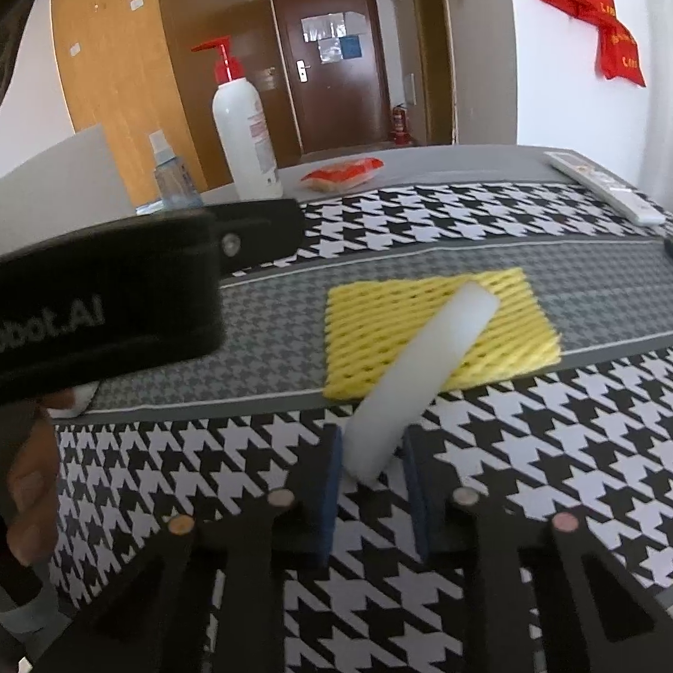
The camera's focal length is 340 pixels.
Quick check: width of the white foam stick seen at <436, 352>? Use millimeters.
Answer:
21
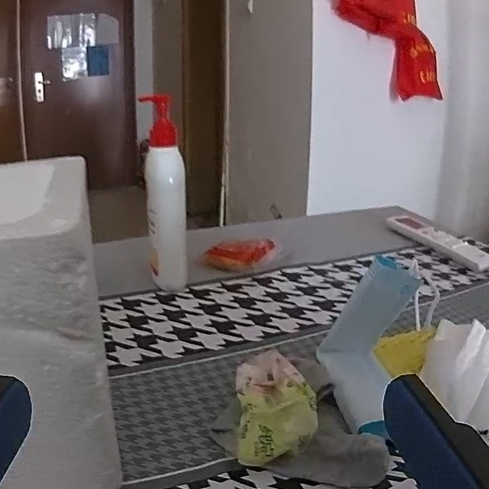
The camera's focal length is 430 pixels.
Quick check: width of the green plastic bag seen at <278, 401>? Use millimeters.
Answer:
43
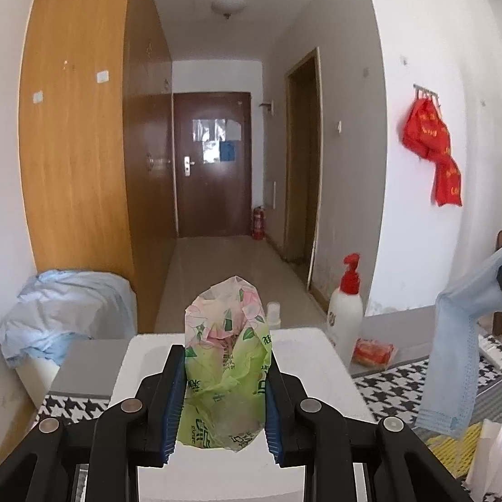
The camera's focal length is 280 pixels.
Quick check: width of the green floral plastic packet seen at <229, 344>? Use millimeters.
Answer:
34
